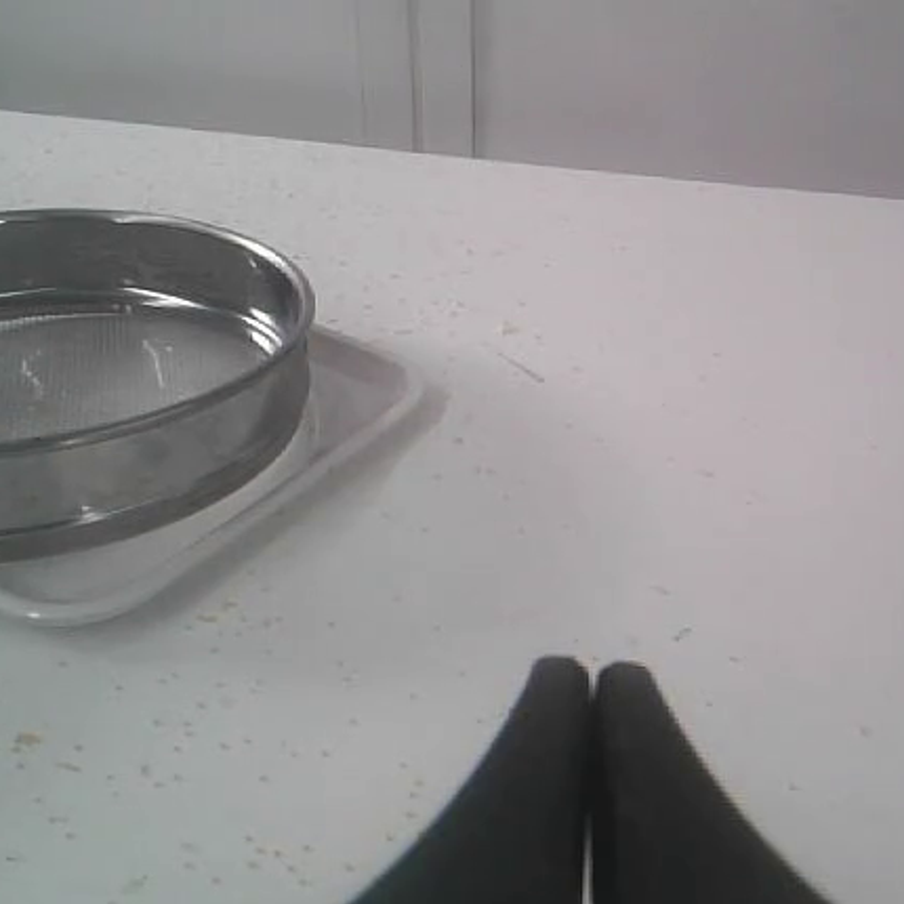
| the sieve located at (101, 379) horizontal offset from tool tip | Left: 8.2 in |
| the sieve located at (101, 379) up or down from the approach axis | Down |
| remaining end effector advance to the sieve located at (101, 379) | 13.4 in |
